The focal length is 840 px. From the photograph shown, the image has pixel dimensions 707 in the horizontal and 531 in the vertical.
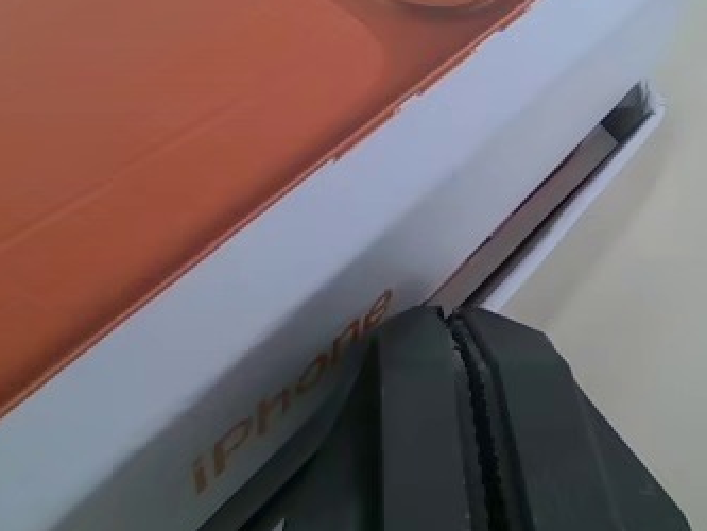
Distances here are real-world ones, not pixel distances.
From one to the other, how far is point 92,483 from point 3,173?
34mm

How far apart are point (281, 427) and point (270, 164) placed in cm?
2.9

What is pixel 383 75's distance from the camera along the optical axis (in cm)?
9.7

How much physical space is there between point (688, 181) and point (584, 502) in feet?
0.372

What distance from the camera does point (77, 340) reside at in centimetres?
7.5

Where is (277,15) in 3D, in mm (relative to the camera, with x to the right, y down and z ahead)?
(-9, -30, 102)

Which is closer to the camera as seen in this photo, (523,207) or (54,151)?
(54,151)

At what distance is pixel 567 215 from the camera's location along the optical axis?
0.139m

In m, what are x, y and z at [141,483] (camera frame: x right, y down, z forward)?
(-0.019, 0.019, 0.074)

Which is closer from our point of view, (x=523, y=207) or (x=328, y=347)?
(x=328, y=347)

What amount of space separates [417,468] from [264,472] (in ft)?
0.106

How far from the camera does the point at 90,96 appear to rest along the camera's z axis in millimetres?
91

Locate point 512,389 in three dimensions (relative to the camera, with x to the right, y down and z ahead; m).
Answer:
(0.015, 0.011, 0.076)

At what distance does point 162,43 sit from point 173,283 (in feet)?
0.108

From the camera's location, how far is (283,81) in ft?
0.313

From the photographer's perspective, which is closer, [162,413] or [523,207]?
[162,413]

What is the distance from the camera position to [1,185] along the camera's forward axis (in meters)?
0.083

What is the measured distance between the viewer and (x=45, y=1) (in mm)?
99

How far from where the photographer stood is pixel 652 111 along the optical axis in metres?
0.157

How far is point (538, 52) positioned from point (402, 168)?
27 millimetres

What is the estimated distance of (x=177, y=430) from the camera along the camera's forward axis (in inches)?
2.92
